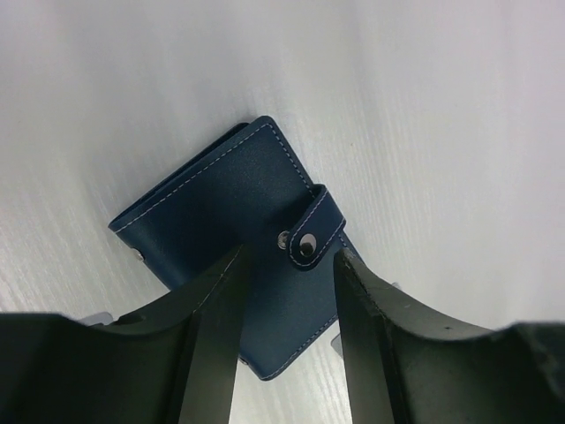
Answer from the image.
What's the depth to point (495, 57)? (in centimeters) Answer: 19.5 cm
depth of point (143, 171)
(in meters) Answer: 0.141 m
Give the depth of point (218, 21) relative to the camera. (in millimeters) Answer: 140 mm
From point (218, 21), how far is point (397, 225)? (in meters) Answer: 0.136 m
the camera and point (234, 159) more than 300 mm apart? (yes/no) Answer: no
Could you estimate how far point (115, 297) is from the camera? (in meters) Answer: 0.148 m
